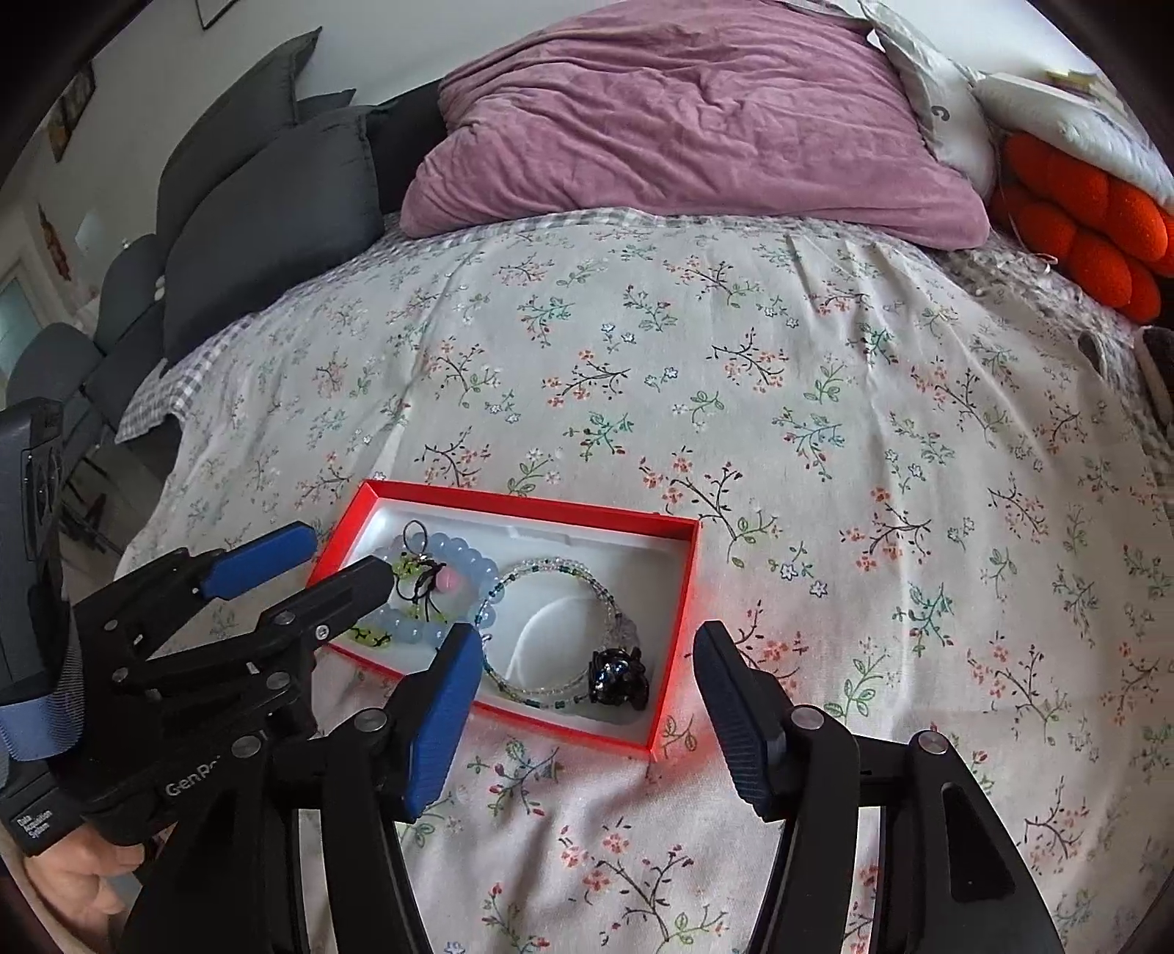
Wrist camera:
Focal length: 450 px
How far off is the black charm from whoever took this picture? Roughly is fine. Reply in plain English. It's 15 centimetres away.
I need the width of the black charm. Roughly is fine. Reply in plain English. The black charm: about 2 centimetres.
